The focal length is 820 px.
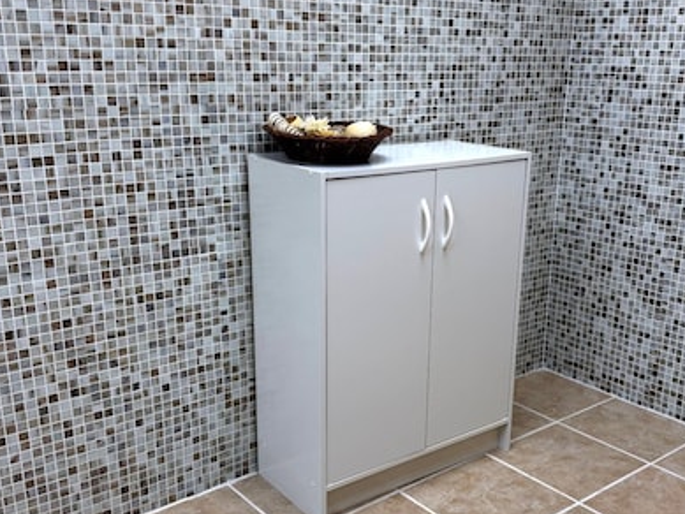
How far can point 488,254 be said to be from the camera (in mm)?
2373

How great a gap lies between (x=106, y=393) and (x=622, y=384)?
1.85m

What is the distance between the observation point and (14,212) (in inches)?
75.6

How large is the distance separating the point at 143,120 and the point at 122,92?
0.08 meters

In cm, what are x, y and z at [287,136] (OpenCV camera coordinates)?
(-14, -30, 207)

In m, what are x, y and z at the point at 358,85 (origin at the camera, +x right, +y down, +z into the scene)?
(0.05, -0.51, 2.44)

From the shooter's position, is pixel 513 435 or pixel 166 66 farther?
pixel 513 435

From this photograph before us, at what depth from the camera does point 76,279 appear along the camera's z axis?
2032 millimetres

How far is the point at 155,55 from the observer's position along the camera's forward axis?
6.72 feet

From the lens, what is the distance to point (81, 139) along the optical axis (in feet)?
6.51

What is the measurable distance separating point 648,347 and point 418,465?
3.37 feet

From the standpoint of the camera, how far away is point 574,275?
3080mm

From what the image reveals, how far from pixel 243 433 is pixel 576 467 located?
40.5 inches

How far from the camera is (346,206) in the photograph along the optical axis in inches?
79.6

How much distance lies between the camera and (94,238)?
2040mm

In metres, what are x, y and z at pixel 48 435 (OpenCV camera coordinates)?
(-0.73, 0.45, 2.06)

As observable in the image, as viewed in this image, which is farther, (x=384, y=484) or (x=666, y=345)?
(x=666, y=345)

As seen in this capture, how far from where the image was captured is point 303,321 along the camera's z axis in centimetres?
212

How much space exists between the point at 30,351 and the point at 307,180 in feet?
2.56

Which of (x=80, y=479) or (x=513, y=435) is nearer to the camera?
(x=80, y=479)

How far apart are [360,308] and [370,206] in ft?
0.87
